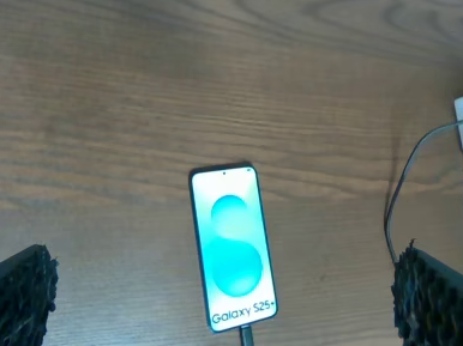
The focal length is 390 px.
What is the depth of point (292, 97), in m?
0.476
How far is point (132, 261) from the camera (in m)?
0.365
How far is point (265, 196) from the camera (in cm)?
43.3
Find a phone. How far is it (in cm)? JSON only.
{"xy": [229, 222], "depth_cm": 40.2}
